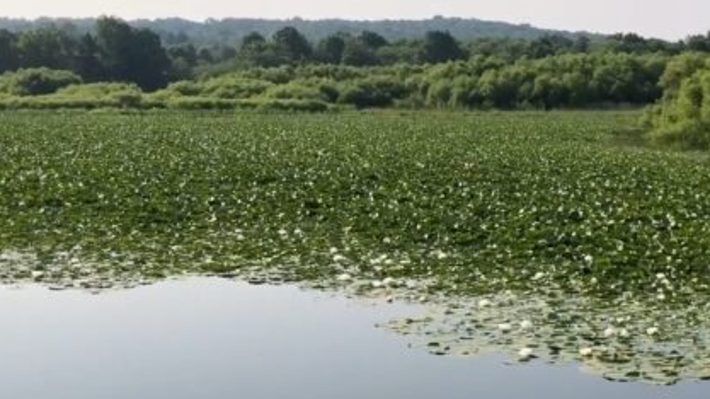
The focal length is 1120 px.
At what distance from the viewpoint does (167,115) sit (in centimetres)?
6617

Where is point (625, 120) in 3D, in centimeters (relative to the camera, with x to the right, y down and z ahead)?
(1457, -427, 5956)

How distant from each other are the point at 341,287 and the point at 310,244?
2562 millimetres

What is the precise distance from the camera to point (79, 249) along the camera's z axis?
51.0 ft

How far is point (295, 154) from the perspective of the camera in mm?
30704

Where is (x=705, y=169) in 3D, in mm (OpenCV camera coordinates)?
(8177, -695, 25648)

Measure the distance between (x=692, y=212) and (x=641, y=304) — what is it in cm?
625

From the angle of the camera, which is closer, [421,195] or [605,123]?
[421,195]

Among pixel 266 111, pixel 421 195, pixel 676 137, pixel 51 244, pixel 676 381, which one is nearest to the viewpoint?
pixel 676 381

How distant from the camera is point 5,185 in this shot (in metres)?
21.9

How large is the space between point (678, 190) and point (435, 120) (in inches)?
1571

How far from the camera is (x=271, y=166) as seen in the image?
1042 inches

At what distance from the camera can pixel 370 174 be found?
2417 cm

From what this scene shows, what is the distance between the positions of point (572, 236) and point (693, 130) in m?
23.6

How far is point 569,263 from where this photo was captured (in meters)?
13.5

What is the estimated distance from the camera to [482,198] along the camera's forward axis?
19.6m

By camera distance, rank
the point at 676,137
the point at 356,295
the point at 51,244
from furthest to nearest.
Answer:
the point at 676,137, the point at 51,244, the point at 356,295

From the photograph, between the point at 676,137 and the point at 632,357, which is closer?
the point at 632,357

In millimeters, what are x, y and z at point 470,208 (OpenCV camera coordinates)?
(1889, 153, 18249)

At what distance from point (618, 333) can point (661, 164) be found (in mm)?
18054

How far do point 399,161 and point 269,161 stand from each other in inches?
126

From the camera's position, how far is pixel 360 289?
12861 mm

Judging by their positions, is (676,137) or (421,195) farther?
(676,137)
